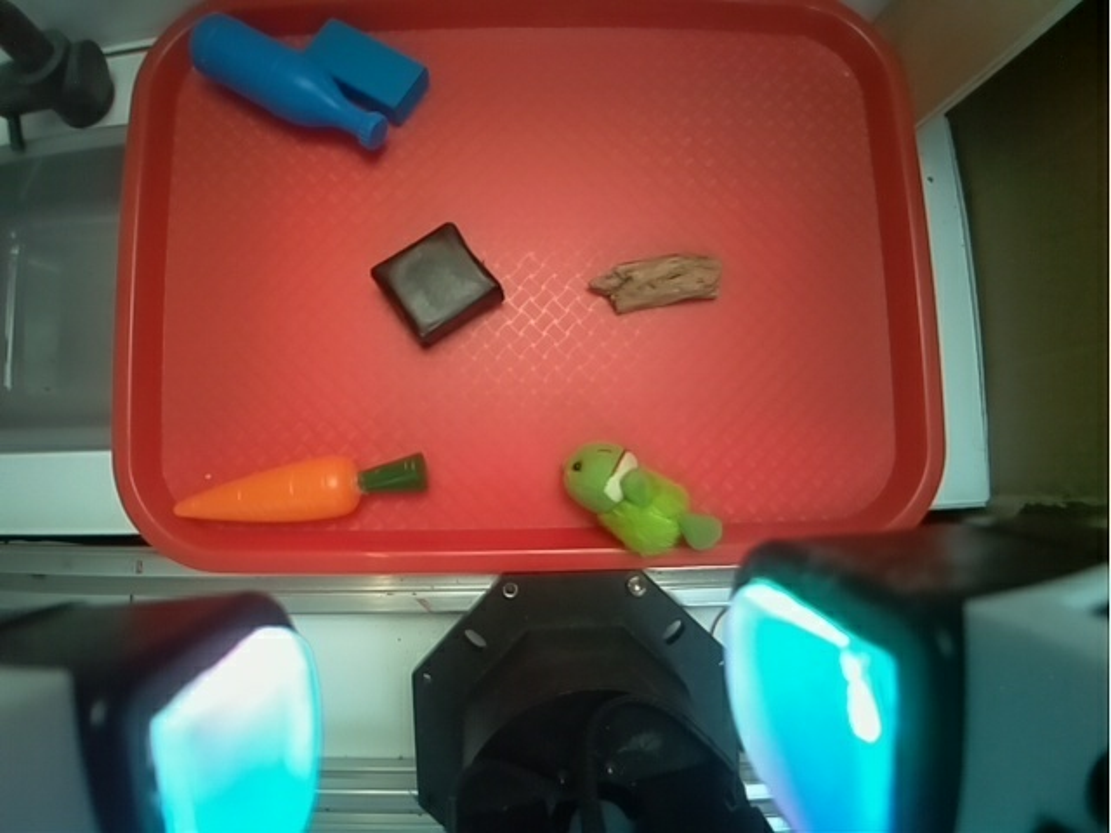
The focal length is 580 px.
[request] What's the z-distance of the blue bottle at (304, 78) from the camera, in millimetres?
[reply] Around 269 millimetres.
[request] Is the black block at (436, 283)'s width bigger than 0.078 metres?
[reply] No.
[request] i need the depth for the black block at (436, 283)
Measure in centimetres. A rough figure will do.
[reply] Estimated at 27 centimetres.
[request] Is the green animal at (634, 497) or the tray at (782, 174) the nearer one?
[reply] The green animal is in front.
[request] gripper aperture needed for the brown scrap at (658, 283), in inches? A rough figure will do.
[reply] Maybe 1 inch.
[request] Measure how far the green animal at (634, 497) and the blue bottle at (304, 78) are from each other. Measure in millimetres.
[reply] Straight line: 255 millimetres.
